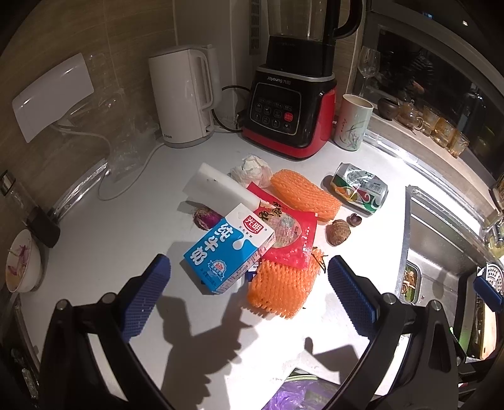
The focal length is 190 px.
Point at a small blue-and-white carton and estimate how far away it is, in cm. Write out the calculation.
Pixel: (237, 242)
Endpoints: (199, 277), (261, 220)
Size in the image = sqrt((261 - 199)^2 + (277 - 220)^2) = 84 px
Physical size ≈ 10.3 cm
Distance = focal length * physical size / size in the image = 190 * 10.3 / 84 = 23.3 cm
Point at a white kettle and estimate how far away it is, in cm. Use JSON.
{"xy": [184, 74], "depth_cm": 32.8}
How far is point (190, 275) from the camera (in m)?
0.26
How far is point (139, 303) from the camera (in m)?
0.07
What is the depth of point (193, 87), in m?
0.36
